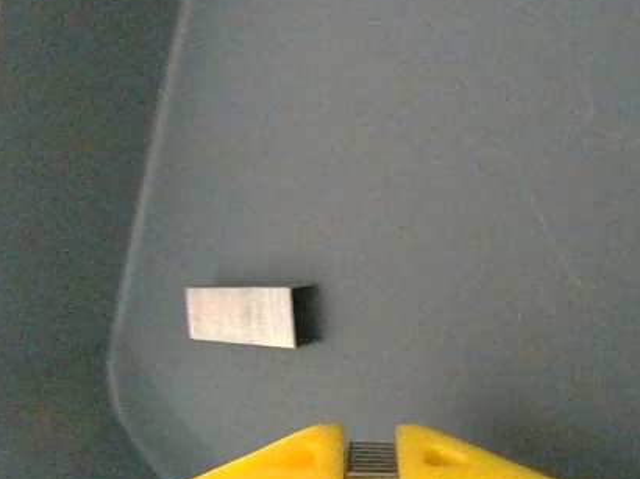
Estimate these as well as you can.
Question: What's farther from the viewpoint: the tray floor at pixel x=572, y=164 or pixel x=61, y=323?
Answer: pixel x=61, y=323

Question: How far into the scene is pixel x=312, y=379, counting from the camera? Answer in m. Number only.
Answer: 0.136

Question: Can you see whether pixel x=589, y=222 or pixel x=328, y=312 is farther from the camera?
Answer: pixel x=328, y=312

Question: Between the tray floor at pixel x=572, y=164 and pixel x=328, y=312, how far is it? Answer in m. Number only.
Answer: 0.060

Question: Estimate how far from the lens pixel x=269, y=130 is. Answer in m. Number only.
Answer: 0.139

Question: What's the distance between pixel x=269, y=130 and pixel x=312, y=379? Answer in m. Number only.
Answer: 0.056

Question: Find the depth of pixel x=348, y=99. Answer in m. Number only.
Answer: 0.123

